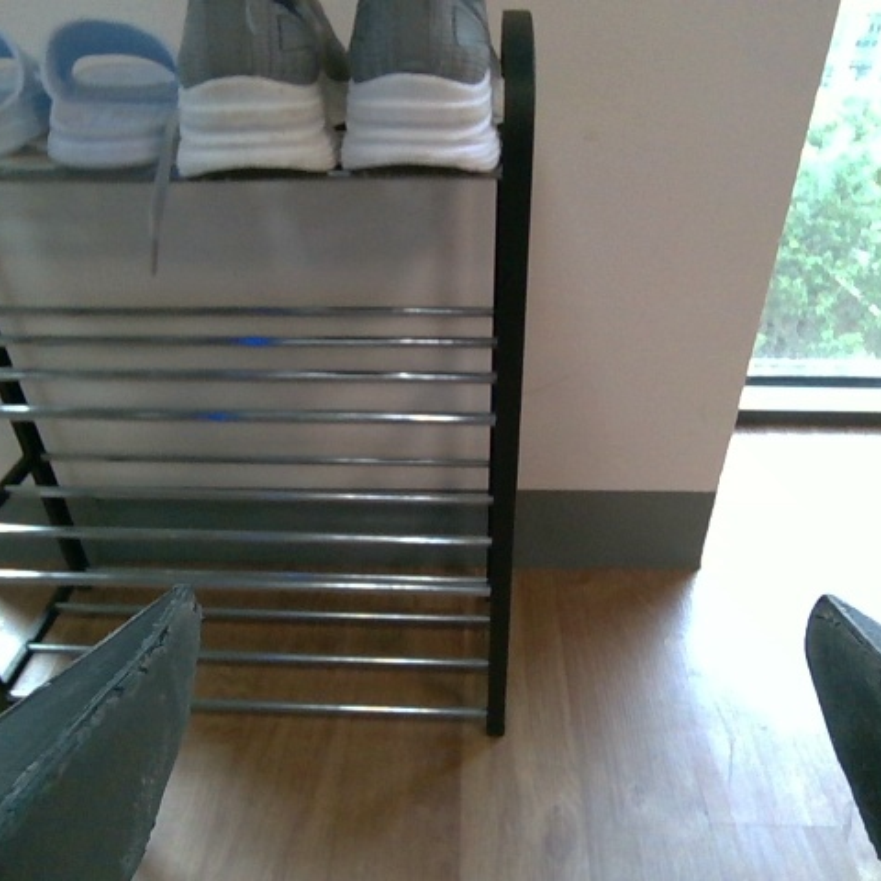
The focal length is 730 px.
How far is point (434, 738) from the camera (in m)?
0.705
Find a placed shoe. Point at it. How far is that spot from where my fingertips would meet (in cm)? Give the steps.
Where the fingertips would meet: pixel (502, 613), depth ≈ 10.0 cm
Placed shoe: pixel (421, 54), depth ≈ 36.8 cm
Forward = object depth − fingertip depth = 36.8 − 10.0 = 26.8 cm
Right of the fingertips ≈ -2.0 cm
Down from the fingertips ≈ -22.3 cm
Distance = √(forward² + right² + down²) = √(26.8² + (-2.0)² + (-22.3)²) = 34.9 cm
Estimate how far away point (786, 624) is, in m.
0.817
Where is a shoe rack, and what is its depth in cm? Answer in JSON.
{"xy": [353, 632], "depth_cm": 80.7}
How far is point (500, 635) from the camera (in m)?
0.654
